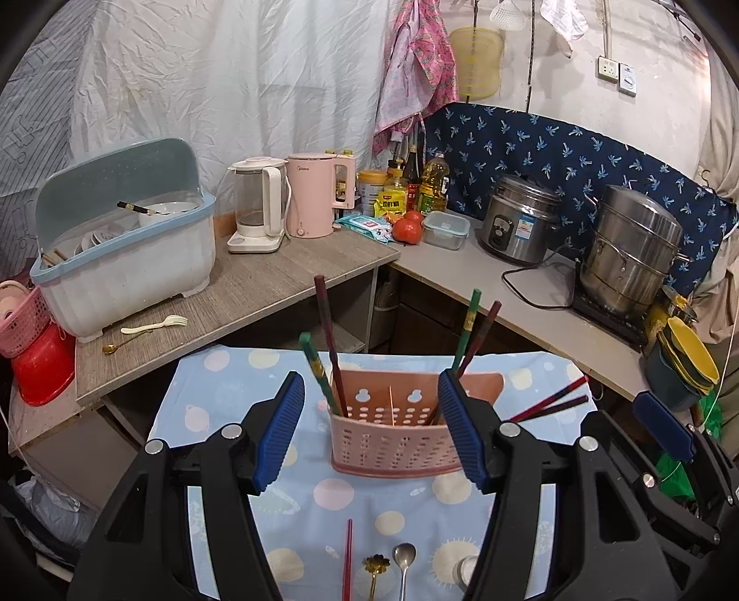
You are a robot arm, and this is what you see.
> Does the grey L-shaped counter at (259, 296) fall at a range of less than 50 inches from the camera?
yes
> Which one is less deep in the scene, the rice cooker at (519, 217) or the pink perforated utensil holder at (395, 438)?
the pink perforated utensil holder
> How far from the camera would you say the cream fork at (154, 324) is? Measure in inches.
16.1 inches
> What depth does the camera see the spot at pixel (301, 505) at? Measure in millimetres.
274 millimetres
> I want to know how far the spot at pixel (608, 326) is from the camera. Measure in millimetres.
573 millimetres
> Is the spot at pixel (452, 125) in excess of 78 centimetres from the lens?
yes
